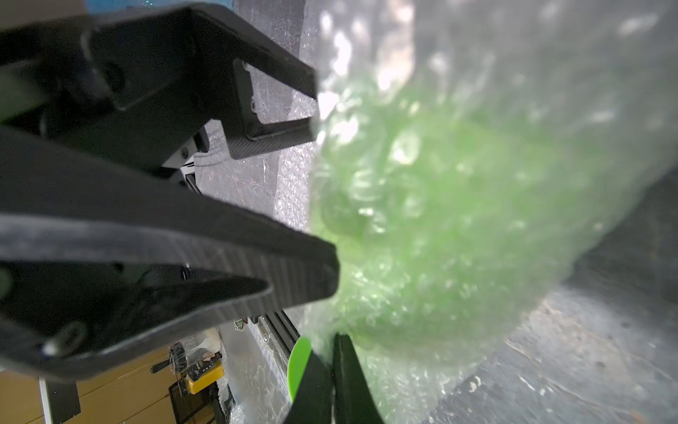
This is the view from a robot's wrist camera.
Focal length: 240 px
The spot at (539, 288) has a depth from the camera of 10.3 centimeters.
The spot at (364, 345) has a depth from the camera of 9.6 centimeters.
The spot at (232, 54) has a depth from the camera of 9.8 centimeters.
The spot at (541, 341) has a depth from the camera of 10.8 centimeters.
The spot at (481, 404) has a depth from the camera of 13.5 centimeters.
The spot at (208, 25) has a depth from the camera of 9.4 centimeters.
